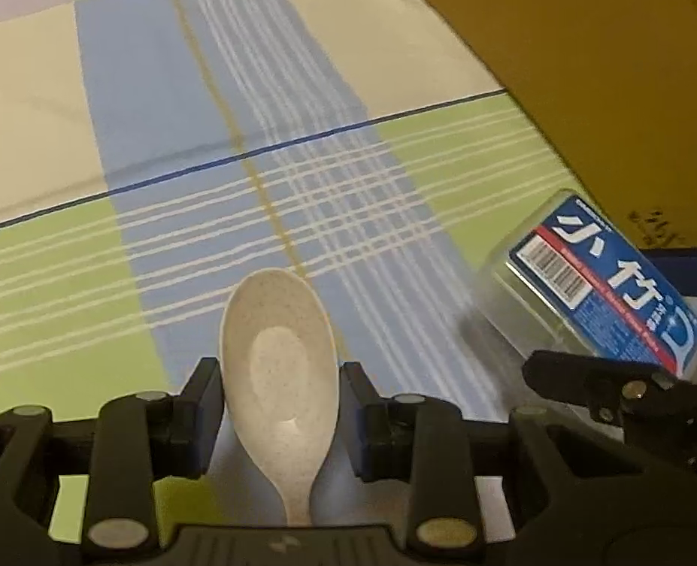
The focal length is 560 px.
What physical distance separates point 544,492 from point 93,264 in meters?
0.217

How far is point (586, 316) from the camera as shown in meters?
0.168

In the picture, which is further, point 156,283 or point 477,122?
point 477,122

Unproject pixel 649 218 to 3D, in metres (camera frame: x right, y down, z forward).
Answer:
(0.164, -0.032, 0.272)

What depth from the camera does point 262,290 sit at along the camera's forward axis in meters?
0.163

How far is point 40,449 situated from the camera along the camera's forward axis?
78 millimetres

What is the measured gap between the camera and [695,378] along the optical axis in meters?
0.262

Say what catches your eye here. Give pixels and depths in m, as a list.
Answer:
- container (625, 8): 0.232 m
- spoon (281, 361): 0.155 m

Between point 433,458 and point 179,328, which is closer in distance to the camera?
point 433,458

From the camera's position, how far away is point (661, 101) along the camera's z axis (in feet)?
0.777

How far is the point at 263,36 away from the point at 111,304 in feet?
0.661

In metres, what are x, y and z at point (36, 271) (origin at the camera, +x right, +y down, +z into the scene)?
(-0.139, -0.003, 0.225)

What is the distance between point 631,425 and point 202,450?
0.364 feet

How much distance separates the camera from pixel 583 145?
301mm

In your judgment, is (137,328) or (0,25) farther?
(0,25)

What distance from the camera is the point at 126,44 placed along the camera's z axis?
30.5cm

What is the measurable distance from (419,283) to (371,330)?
0.114 feet

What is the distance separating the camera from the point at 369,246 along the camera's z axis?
0.266 metres
